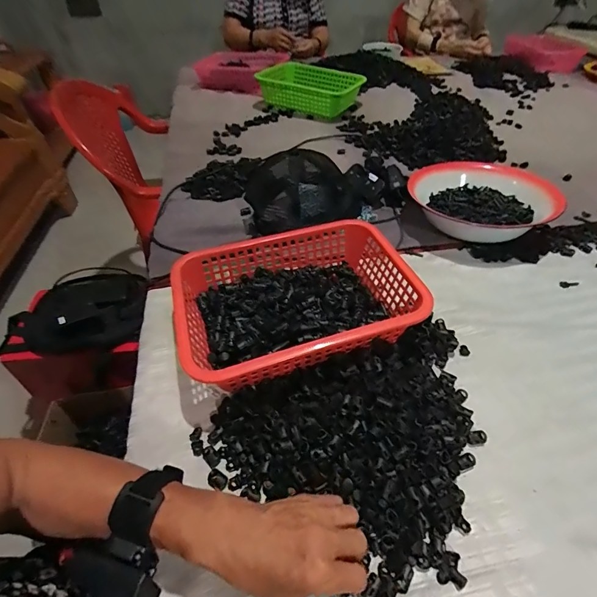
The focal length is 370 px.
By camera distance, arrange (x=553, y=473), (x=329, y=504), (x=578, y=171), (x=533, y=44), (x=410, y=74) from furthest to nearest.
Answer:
(x=533, y=44), (x=410, y=74), (x=578, y=171), (x=553, y=473), (x=329, y=504)

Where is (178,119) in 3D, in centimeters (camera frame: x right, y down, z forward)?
(-34.0, -50.7, 105.3)

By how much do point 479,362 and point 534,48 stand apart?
5.395 feet

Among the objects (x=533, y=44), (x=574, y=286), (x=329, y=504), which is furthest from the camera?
(x=533, y=44)

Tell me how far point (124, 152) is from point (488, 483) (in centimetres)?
117.2

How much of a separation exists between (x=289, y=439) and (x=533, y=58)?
5.748 feet

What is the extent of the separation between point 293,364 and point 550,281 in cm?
44.9

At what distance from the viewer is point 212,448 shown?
0.41 metres

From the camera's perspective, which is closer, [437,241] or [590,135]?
[437,241]

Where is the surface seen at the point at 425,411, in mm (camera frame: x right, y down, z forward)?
(142, 126, 416)

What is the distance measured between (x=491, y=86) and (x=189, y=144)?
103.9cm

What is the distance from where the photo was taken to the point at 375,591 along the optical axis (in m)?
0.32

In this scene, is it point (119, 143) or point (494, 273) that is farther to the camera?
point (119, 143)

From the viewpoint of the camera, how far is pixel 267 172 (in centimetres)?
68.7

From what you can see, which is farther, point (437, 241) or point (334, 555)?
point (437, 241)

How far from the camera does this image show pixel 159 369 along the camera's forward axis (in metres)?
0.47

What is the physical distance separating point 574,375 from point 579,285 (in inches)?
7.24

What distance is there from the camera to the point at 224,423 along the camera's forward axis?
0.42 metres

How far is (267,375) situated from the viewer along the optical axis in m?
0.44

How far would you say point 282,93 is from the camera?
3.492 feet

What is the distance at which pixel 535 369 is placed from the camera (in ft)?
1.59

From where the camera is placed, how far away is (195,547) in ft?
0.90

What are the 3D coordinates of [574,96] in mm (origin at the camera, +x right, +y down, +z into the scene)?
(899, -657, 1211)
